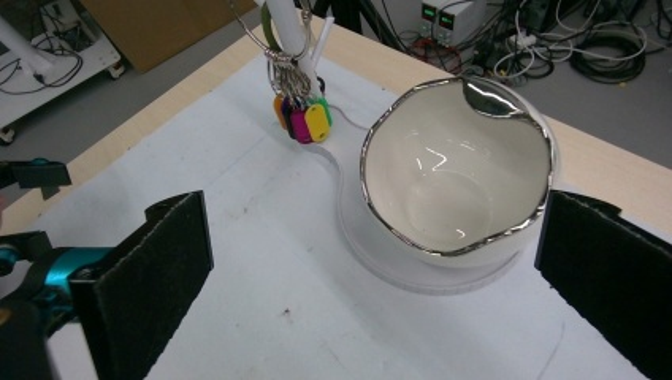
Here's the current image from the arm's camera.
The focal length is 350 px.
estimated 3D distance, the empty bowl at pixel (455,178) to the tags at pixel (303,119)	14.9 cm
camera-to-empty bowl at pixel (455,178) distance	29.3 cm
nearer to lens (the spot at pixel (526,110) / the tags at pixel (303,119))	the spot at pixel (526,110)
closest to lens, the spot at pixel (152,48) or the spot at pixel (254,333)	the spot at pixel (254,333)
the spot at pixel (351,220) range from camera	30.7 cm
